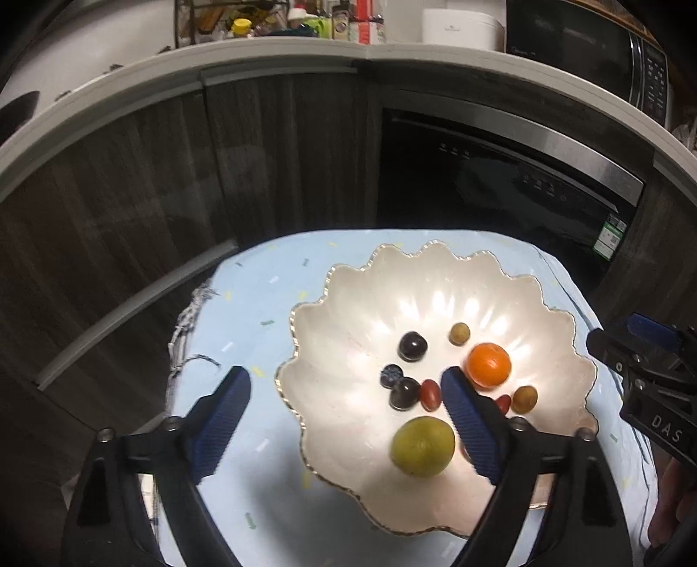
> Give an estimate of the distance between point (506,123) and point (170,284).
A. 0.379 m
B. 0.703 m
B.
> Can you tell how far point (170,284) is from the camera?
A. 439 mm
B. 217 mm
A.
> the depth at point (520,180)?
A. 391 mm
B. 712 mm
A.
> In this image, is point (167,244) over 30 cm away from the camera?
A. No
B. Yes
B.
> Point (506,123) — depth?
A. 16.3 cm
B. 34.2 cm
B.
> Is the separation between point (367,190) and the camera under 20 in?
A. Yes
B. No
B.
